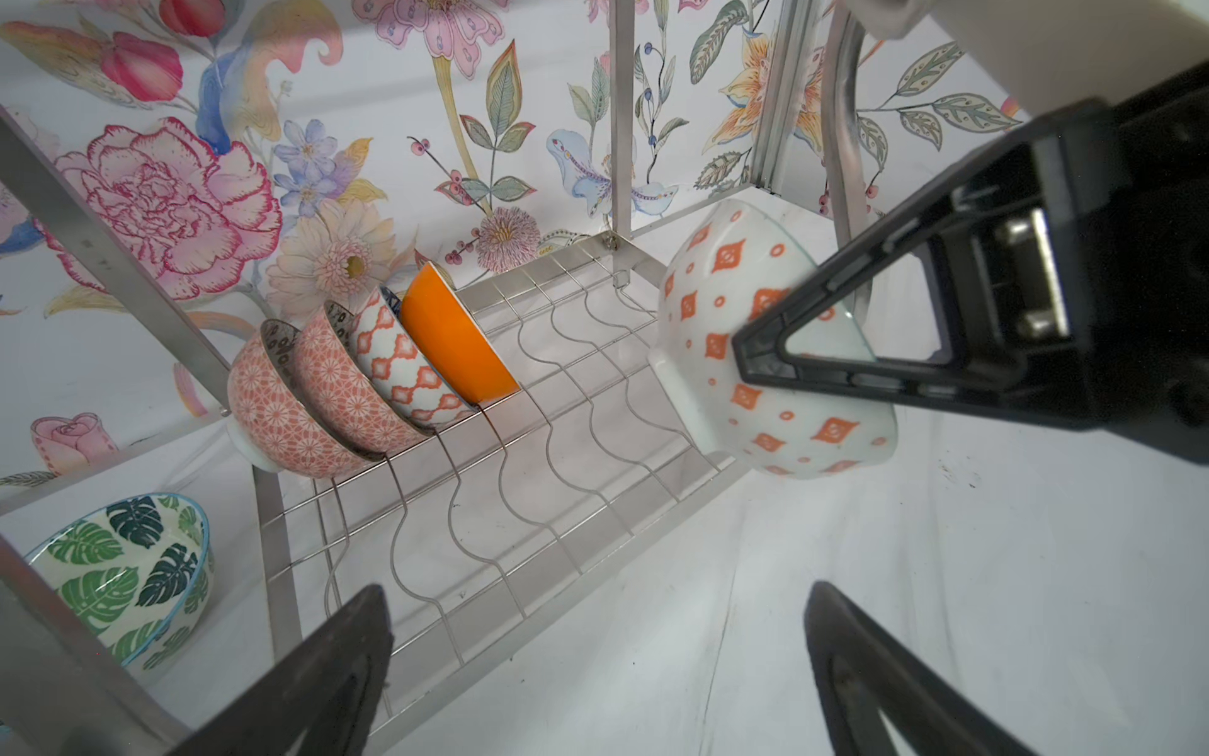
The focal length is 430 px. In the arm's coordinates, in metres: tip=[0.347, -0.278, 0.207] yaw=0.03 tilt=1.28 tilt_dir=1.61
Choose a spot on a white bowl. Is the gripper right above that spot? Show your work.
White bowl: at (697, 341)
Going straight down, the gripper lands at: (613, 750)
Offset right in the picture ~ 0.032 m
Offset up in the picture ~ 0.071 m
Picture right, in the arm's axes = (cos(yaw), sin(yaw)) = (cos(0.03), sin(0.03)) = (1.000, 0.030)
Picture up, in the arm's axes = (-sin(yaw), cos(yaw)) = (-0.030, 1.000)
Move = offset right * picture right + offset up * picture up = 0.032 * (1.000, 0.030) + 0.071 * (-0.030, 1.000) = (0.030, 0.072) m
Target = tip + move = (0.347, -0.278) + (0.030, 0.072) = (0.377, -0.206) m
Length of the move = sqrt(0.030**2 + 0.072**2) = 0.078 m
Lined up (within 0.02 m)? 0.078 >= 0.02, so no
